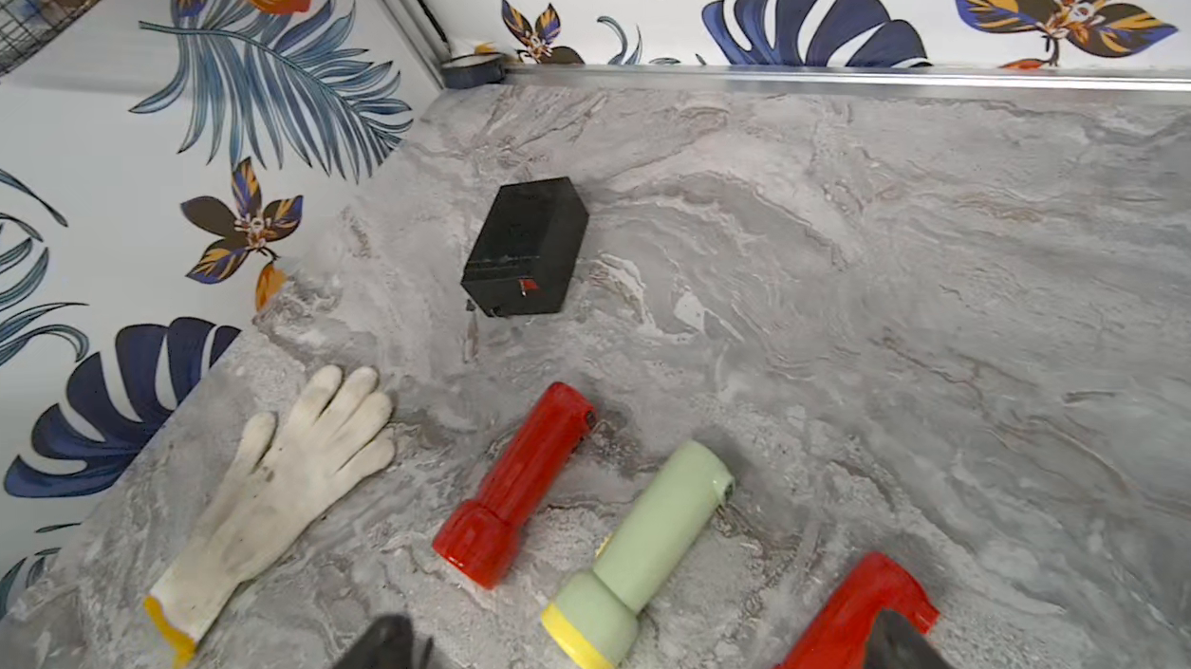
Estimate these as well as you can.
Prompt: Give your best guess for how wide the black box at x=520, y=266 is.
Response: approximately 3.2 inches

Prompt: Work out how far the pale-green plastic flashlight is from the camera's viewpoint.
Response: approximately 12.7 inches

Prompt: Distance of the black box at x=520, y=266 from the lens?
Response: approximately 19.0 inches

